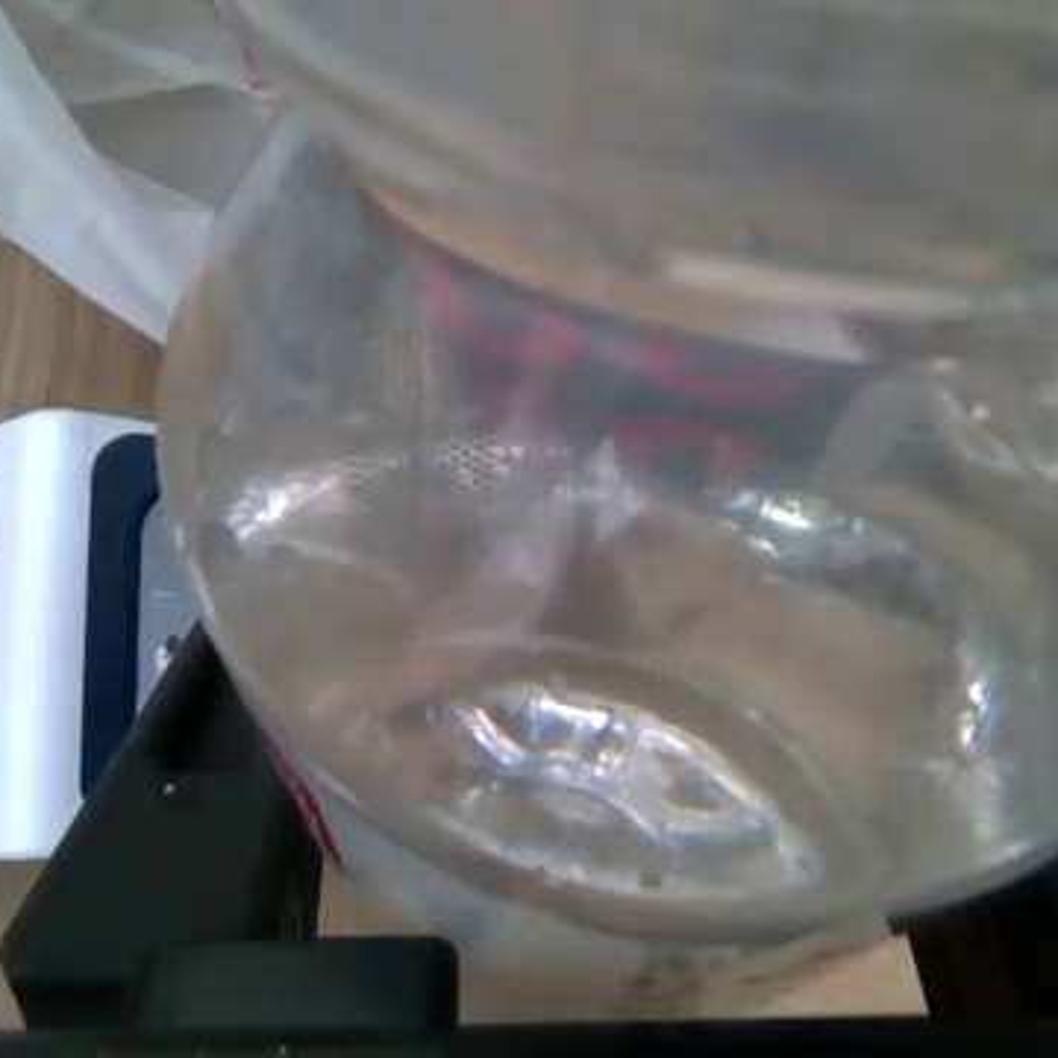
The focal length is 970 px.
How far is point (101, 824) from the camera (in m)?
0.076
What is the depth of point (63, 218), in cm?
21.3
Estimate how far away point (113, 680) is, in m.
0.201
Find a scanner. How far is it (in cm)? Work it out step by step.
Pixel: (45, 633)
Endpoints: (39, 858), (69, 409)
Size in pixels = √((69 − 39)² + (858 − 409)²) = 450 px
Real size ≈ 9.2 cm
Distance = focal length × real size ÷ size in pixels = 970 × 9.2 ÷ 450 = 19.8 cm
